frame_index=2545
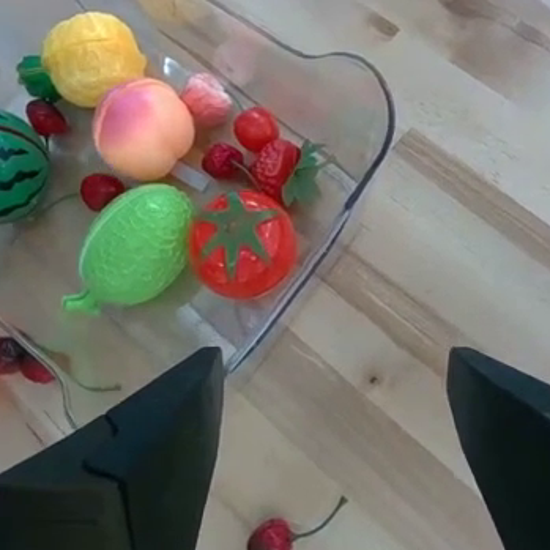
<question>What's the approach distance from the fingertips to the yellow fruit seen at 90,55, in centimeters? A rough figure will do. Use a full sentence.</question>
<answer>Only counting the approach direction, the yellow fruit seen at 90,55 is forward of the fingertip plane by 21 cm.</answer>
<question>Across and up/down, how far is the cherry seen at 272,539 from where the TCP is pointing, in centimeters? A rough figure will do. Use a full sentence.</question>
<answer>Getting the TCP in line with the cherry seen at 272,539 takes 3 cm to the left and 15 cm down.</answer>
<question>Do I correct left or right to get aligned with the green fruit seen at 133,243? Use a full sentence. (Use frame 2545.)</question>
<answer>The side of the gripper that the green fruit seen at 133,243 is on is the left.</answer>
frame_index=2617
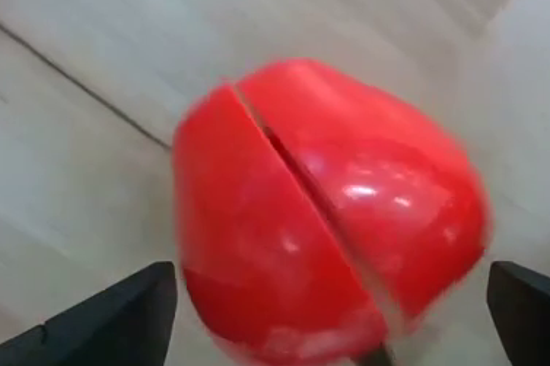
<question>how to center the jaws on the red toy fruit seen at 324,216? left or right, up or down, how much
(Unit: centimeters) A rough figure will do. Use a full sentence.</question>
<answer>Before approaching the red toy fruit seen at 324,216, the arm must first move 1 cm to the left and 3 cm up.</answer>
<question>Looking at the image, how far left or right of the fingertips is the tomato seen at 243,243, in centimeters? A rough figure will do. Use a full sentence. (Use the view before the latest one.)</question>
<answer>The horizontal offset in the image from the tool tip to the tomato seen at 243,243 is 4 cm to the left.</answer>
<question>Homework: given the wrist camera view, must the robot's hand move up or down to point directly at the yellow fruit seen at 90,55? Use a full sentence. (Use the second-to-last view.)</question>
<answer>From the wrist cam's viewpoint, getting the tool on the yellow fruit seen at 90,55 means going up.</answer>
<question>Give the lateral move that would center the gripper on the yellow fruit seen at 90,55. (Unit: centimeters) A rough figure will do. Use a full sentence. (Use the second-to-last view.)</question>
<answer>The lateral shift required before the jaws line up with the yellow fruit seen at 90,55 is 12 cm to the left.</answer>
